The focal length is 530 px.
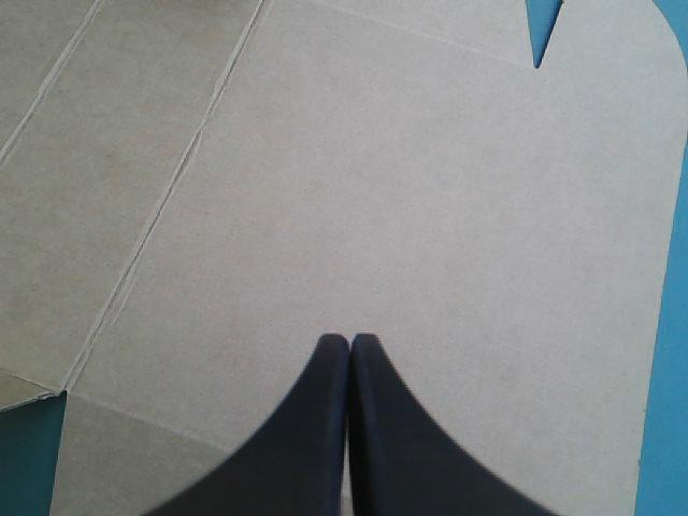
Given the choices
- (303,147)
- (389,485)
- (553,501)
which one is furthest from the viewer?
(303,147)

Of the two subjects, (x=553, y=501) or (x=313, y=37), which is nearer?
(x=553, y=501)

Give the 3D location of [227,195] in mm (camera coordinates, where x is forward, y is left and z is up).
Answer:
(302, 66, 22)

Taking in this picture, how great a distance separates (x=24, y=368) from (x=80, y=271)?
0.053m

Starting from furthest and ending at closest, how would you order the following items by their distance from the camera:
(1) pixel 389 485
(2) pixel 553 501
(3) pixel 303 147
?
(3) pixel 303 147
(2) pixel 553 501
(1) pixel 389 485

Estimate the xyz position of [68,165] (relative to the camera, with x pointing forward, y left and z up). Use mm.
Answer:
(303, 155, 38)

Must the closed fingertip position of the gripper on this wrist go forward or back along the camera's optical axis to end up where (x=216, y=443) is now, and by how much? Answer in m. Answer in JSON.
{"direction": "forward", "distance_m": 0.136}

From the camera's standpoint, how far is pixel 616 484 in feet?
0.866

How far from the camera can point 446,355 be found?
279 mm

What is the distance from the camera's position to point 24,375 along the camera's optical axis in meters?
0.264

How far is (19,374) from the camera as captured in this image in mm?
264

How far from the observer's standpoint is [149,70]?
32.7cm

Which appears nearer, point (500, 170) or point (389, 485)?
point (389, 485)

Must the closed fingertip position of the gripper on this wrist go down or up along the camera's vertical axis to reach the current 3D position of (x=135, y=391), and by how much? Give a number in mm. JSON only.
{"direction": "down", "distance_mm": 46}

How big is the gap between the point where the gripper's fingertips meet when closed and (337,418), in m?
0.038

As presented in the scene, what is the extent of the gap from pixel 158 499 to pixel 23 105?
23.2cm

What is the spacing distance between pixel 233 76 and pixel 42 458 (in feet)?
0.751

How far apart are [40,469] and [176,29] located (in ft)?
0.844

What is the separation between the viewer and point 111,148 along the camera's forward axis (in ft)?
1.009

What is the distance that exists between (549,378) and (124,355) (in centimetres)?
21.9

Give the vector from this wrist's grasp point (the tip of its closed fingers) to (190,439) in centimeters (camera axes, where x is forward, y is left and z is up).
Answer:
(13.6, 7.5, -6.7)

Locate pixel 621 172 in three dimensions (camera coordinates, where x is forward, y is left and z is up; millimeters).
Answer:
(323, -168, 37)

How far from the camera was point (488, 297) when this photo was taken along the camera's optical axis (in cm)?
29.1

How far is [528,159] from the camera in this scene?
1.056ft

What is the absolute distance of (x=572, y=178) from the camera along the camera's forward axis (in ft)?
1.048

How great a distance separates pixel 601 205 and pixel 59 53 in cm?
33.8

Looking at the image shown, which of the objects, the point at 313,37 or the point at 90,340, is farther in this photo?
the point at 313,37
